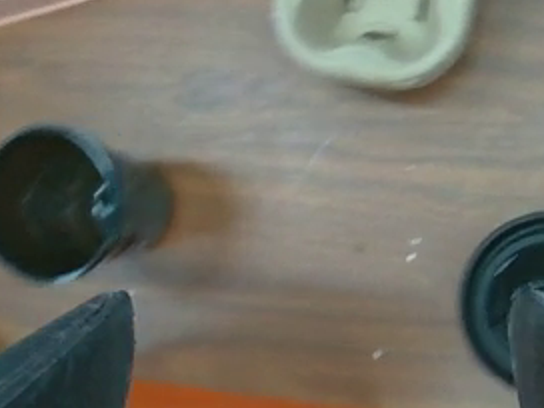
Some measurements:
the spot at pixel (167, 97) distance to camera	531 mm.
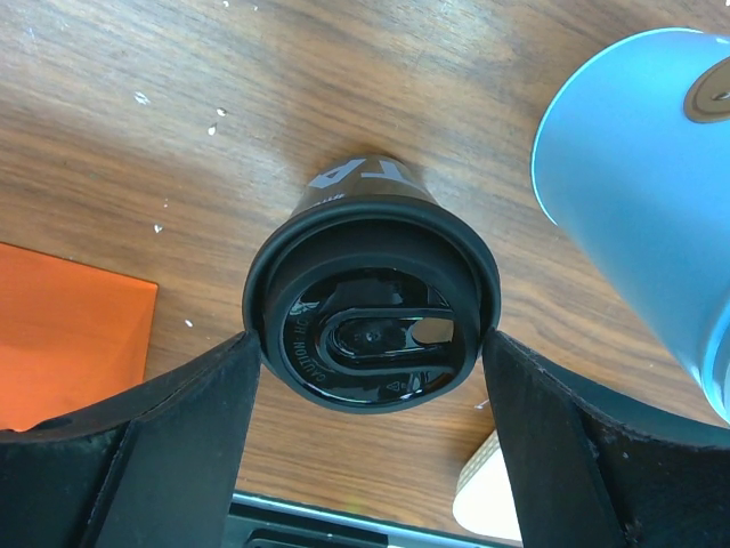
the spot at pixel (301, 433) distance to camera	337 mm.
